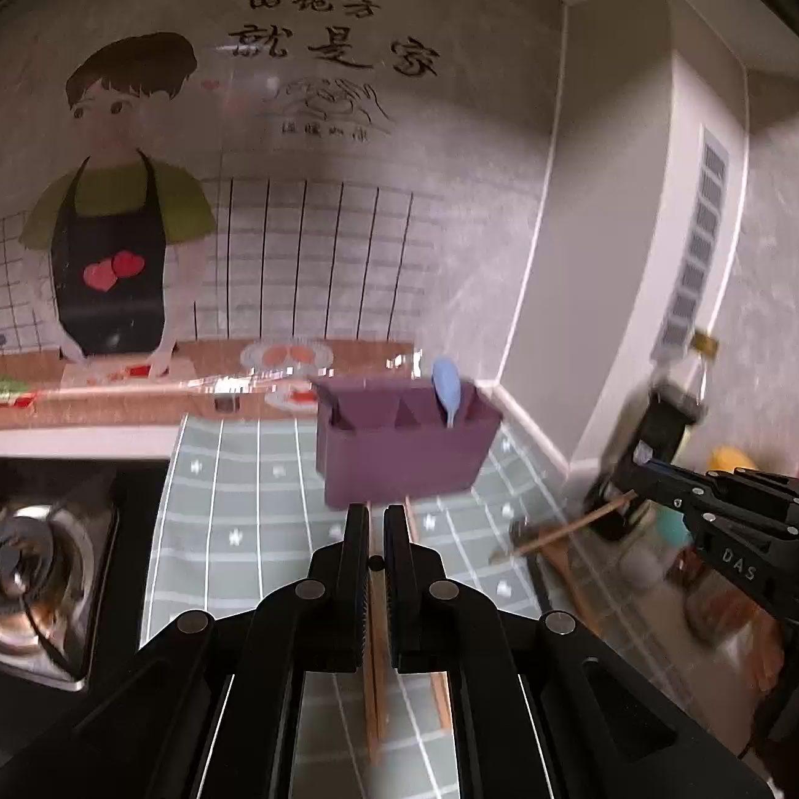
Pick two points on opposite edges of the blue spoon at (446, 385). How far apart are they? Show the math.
Physical size: about 6.8 cm
Opposite edges: (440, 357), (454, 414)
Size in the image = sqrt((454 - 440)^2 + (414 - 357)^2) = 59 px
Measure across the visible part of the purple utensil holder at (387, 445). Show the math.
Physical size: about 12.8 cm
Opposite edges: (407, 379), (410, 497)
Size in the image = sqrt((410 - 407)^2 + (497 - 379)^2) = 118 px
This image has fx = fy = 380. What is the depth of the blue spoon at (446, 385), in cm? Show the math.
Depth = focal length * physical size / size in the image = 380 * 6.8 / 59 = 43.8 cm
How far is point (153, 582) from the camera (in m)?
0.266
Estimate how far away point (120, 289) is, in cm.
35.8
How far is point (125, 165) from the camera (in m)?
0.279
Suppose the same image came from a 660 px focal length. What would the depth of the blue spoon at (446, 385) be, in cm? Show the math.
Depth = focal length * physical size / size in the image = 660 * 6.8 / 59 = 76.1 cm
